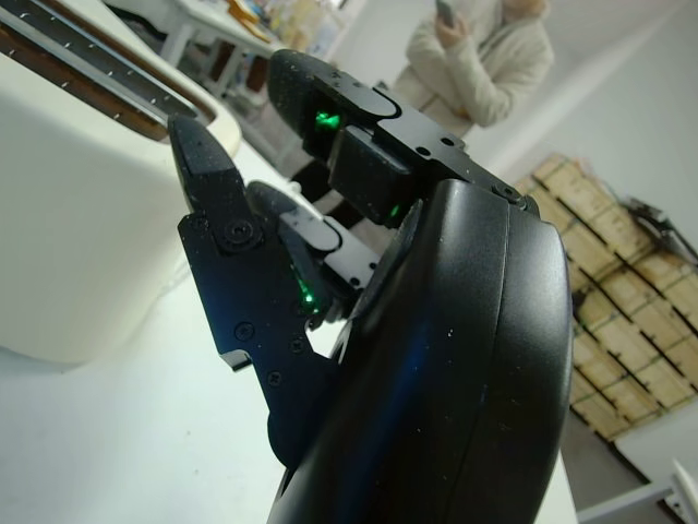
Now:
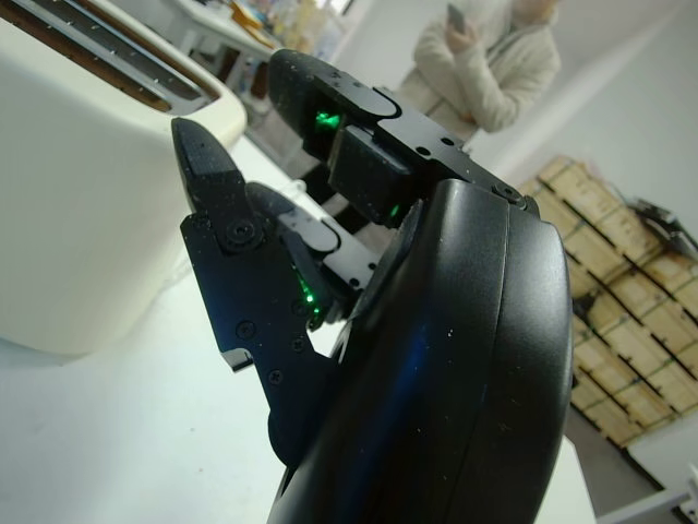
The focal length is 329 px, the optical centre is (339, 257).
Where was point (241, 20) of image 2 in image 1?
[237, 14]
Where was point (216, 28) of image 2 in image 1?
[212, 23]
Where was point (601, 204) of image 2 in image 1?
[594, 203]
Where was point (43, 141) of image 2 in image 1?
[45, 171]
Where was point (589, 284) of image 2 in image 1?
[580, 281]
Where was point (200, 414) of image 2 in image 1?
[195, 417]
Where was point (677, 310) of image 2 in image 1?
[666, 308]
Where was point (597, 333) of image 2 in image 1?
[587, 329]
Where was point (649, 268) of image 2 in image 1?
[640, 266]
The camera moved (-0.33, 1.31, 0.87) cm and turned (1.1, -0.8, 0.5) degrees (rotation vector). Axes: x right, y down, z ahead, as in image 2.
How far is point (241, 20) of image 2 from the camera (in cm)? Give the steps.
Match in image 1: (237, 14)
Lens distortion: small
With the camera's turn undone = (237, 14) rotated by (-1.1, 0.8, -0.5) degrees = (241, 25)
Shift in y = 25 - 20 = 5 px, too small to triangulate
Estimated depth: about 127.2 cm
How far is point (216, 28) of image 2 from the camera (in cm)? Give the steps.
Match in image 1: (212, 23)
Lens distortion: small
With the camera's turn undone = (212, 23) rotated by (-1.1, 0.8, -0.5) degrees = (217, 35)
Shift in y = 35 - 28 = 7 px, too small to triangulate
Estimated depth: about 106.7 cm
